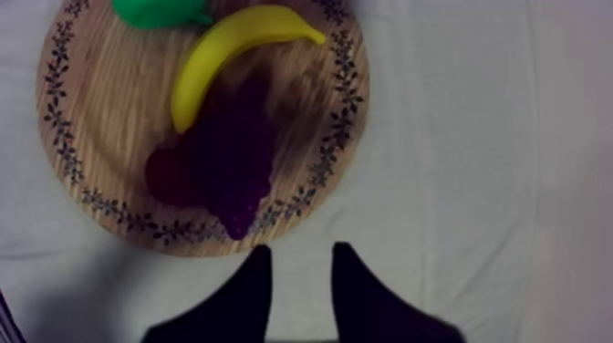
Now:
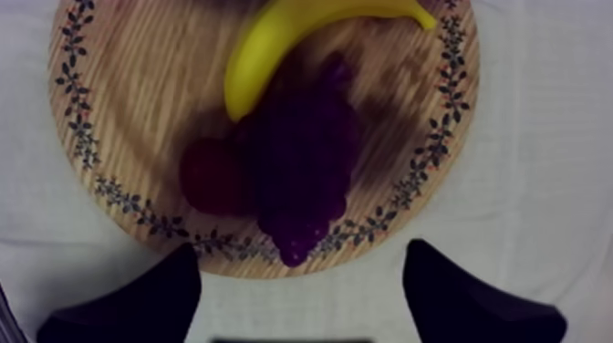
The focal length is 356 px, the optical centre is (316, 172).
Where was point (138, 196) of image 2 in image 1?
[116, 201]
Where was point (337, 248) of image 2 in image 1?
[273, 223]
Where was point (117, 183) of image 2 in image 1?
[99, 193]
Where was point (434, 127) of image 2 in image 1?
[336, 119]
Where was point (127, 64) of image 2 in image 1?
[98, 100]
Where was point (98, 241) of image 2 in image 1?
[86, 244]
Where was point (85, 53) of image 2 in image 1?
[65, 95]
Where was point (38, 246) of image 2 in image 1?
[37, 257]
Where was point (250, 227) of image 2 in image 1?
[203, 215]
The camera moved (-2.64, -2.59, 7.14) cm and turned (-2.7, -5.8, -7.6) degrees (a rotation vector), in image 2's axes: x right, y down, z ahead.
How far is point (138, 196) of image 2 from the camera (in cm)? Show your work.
In image 1: (116, 201)
Lens distortion: too large to triangulate
Depth by eye ≈ 22.1 cm
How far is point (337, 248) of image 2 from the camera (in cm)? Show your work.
In image 1: (273, 223)
Lens distortion: small
Without the rotation = (273, 223) rotated by (2.7, 5.8, 7.6) degrees = (304, 202)
Parallax in y = 202 - 248 = -46 px
Pixels from centre = 202 - 172 = 30 px
Depth = (focal length · move down - pixels from centre · move ahead) / parallax = (356 · (-2.59) - 30 · 7.14) / (-46) = (-922.04 - 214.2) / (-46) = -1136.24 / (-46) = 24.7 cm
